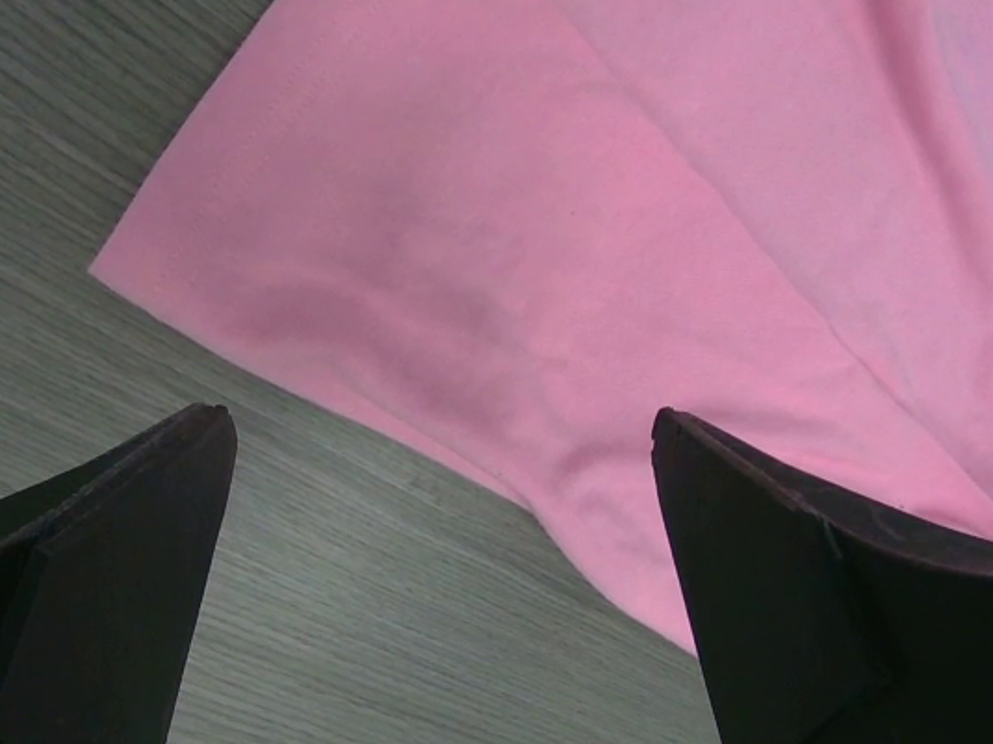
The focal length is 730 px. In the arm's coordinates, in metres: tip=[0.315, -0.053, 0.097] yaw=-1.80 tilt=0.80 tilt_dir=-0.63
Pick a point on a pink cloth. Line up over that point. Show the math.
Pink cloth: pixel (557, 164)
Going straight down, the gripper lands at: (351, 363)
Offset right in the image ≈ 0.070 m
Offset up in the image ≈ 0.061 m
Image right, in the arm's axes = (cos(yaw), sin(yaw)) = (cos(-1.80), sin(-1.80)) = (-0.227, -0.974)
Image up, in the arm's axes = (-sin(yaw), cos(yaw)) = (0.974, -0.227)
Move = offset right · image right + offset up · image up = 0.070 · (-0.227, -0.974) + 0.061 · (0.974, -0.227) = (0.044, -0.082) m
New position = tip + move = (0.315, -0.053) + (0.044, -0.082) = (0.359, -0.135) m
Length of the move = √(0.044² + (-0.082)²) = 0.093 m
Lined up before moving (within 0.02 m)? 0.093 ≥ 0.02, so no
